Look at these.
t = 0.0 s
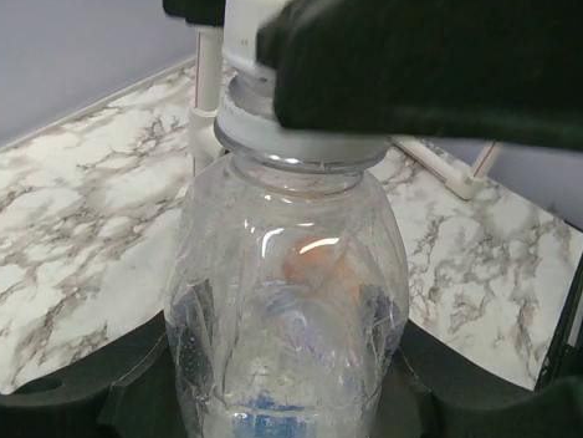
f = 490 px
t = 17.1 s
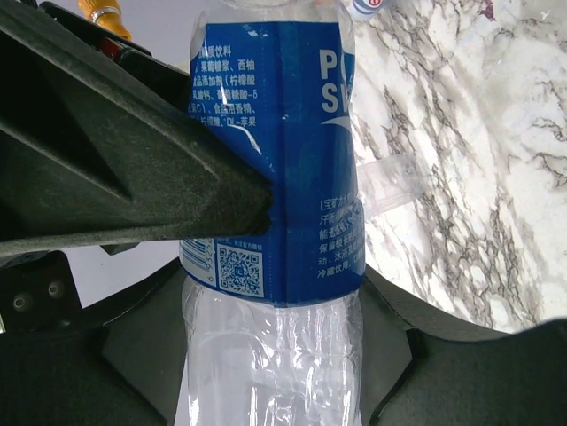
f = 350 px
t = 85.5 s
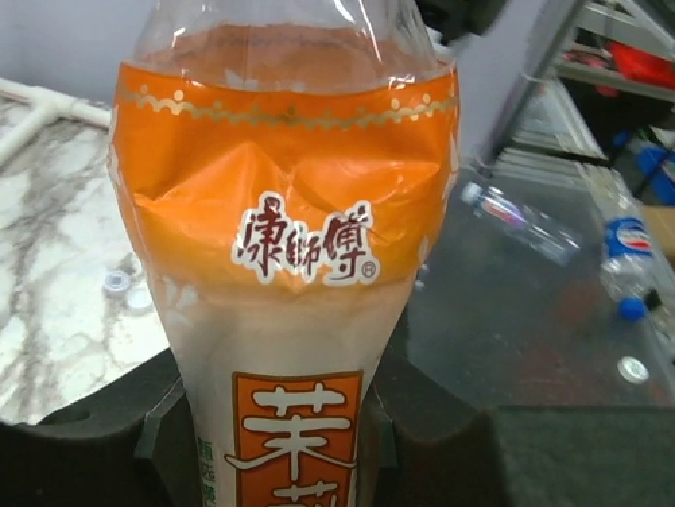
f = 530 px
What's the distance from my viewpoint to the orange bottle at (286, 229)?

7.2 centimeters

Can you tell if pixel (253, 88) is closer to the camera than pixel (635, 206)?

yes

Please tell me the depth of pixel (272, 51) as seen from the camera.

7.3 centimeters

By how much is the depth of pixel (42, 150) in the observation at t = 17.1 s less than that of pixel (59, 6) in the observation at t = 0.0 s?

54.3 centimeters

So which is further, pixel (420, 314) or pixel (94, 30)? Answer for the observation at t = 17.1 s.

pixel (94, 30)

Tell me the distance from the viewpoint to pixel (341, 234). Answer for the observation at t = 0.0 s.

8.6 centimeters

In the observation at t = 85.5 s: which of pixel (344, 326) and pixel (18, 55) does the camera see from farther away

pixel (18, 55)

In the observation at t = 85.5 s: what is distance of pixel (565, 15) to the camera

73.4 centimeters

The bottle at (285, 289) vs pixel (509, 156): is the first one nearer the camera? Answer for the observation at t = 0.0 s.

yes

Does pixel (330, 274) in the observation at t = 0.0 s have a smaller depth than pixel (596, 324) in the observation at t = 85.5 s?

yes

